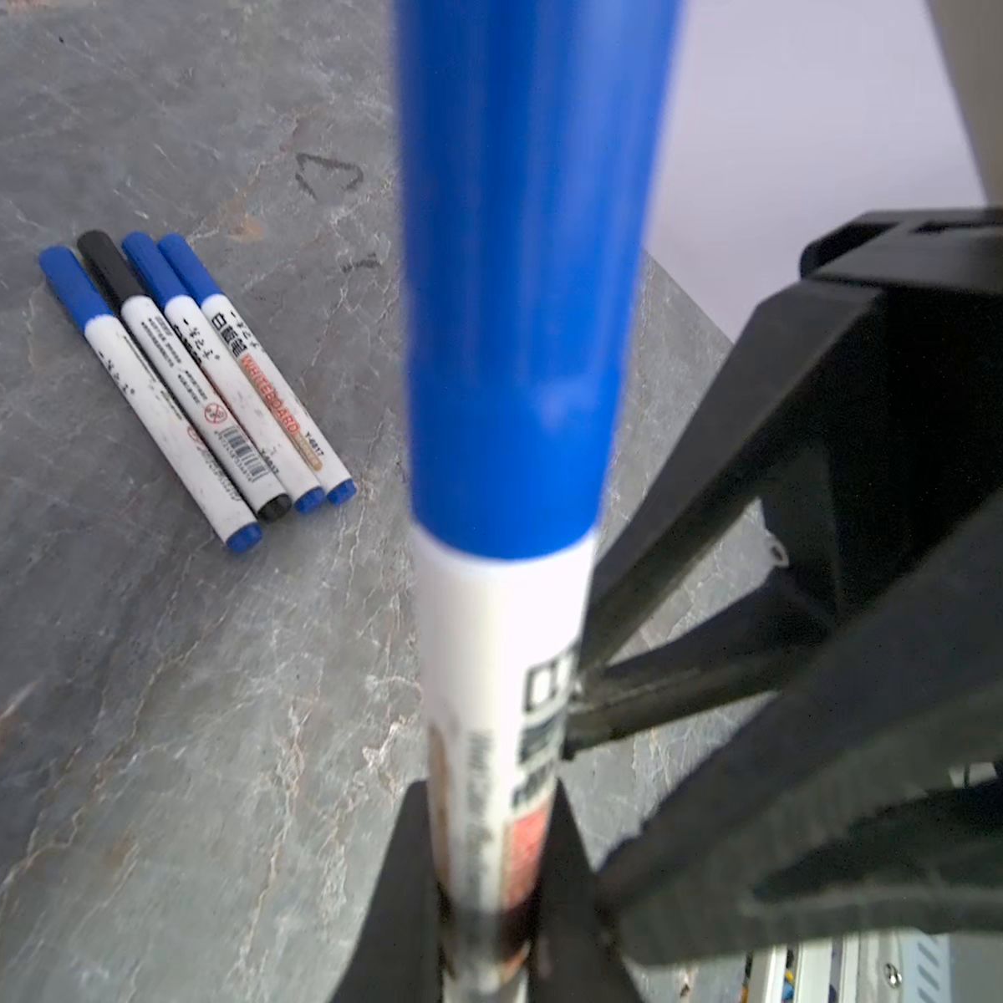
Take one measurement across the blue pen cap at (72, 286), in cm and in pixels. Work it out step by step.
Real span ≈ 3.3 cm
Opposite edges: (47, 248), (93, 317)
Span in pixels = sqrt((93 - 47)^2 + (317 - 248)^2) = 83 px
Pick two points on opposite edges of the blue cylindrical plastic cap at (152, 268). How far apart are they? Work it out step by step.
Real span ≈ 3.4 cm
Opposite edges: (128, 234), (173, 297)
Span in pixels = sqrt((173 - 128)^2 + (297 - 234)^2) = 77 px
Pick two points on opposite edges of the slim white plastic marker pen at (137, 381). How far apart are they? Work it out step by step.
Real span ≈ 14.0 cm
Opposite edges: (48, 248), (250, 548)
Span in pixels = sqrt((250 - 48)^2 + (548 - 248)^2) = 362 px
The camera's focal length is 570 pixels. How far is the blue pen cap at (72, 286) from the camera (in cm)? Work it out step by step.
Distance = focal length * real span / span in pixels = 570 * 3.3 / 83 = 22.7 cm
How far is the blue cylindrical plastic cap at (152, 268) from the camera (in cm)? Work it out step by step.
Distance = focal length * real span / span in pixels = 570 * 3.4 / 77 = 25.2 cm
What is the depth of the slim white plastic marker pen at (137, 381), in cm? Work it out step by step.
Distance = focal length * real span / span in pixels = 570 * 14.0 / 362 = 22.0 cm
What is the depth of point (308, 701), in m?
0.21
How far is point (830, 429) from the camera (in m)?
0.08
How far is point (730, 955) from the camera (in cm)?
6.6
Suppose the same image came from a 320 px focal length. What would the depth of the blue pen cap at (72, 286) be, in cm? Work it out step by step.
Distance = focal length * real span / span in pixels = 320 * 3.3 / 83 = 12.7 cm
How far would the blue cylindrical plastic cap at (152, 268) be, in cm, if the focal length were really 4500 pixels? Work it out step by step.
Distance = focal length * real span / span in pixels = 4500 * 3.4 / 77 = 198.7 cm
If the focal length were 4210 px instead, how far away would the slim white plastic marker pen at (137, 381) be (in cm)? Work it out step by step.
Distance = focal length * real span / span in pixels = 4210 * 14.0 / 362 = 162.8 cm
